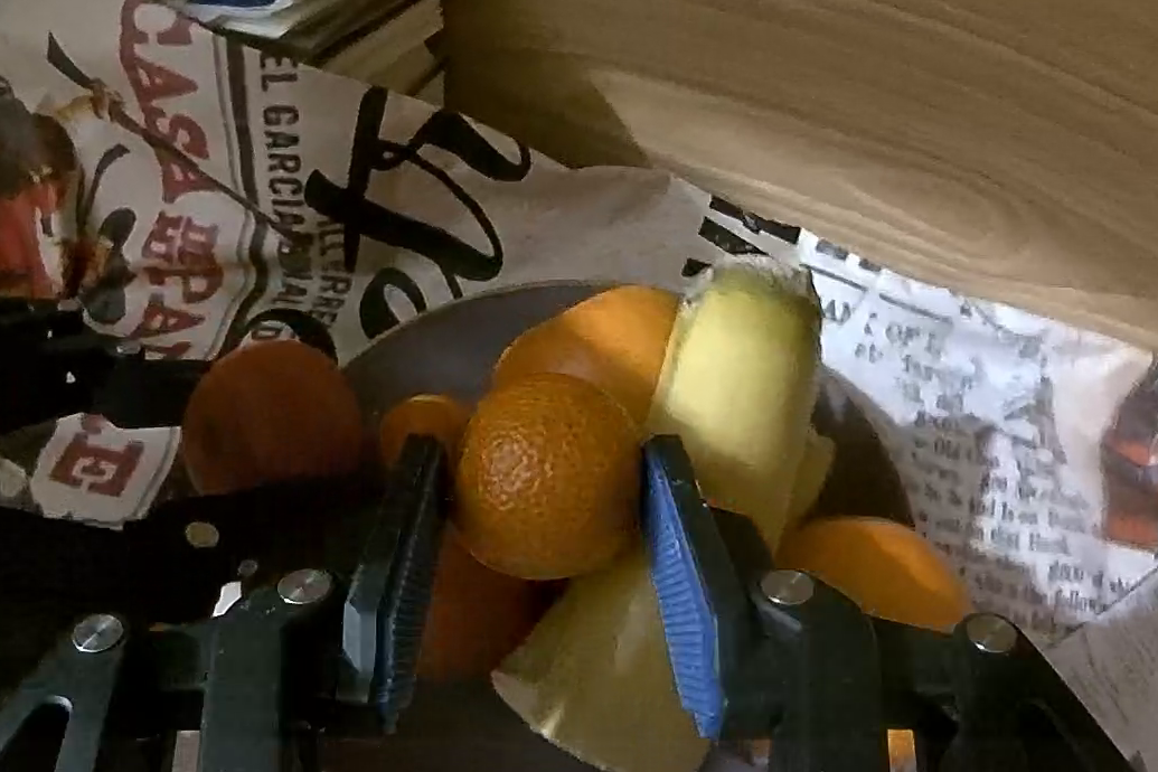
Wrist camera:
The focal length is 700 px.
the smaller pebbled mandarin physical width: 3.0 cm
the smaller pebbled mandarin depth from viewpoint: 10.7 cm
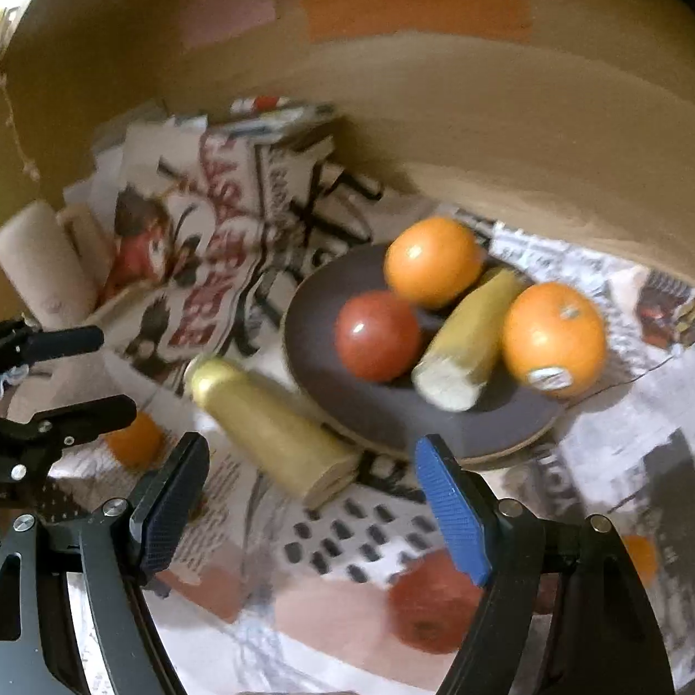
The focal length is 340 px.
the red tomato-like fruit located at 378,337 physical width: 4.8 cm
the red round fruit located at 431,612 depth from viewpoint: 8.7 cm
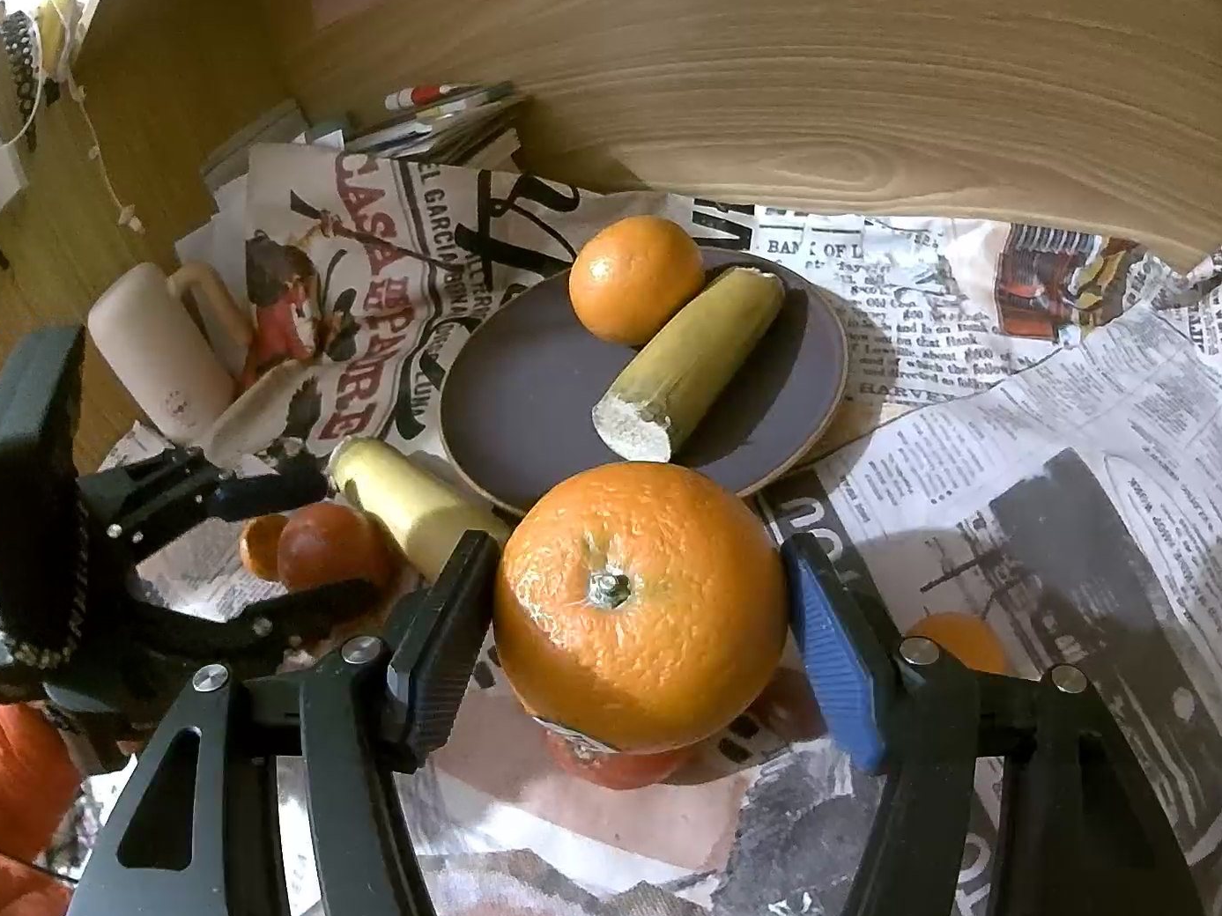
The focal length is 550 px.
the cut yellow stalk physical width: 3.6 cm
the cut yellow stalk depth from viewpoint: 21.7 cm
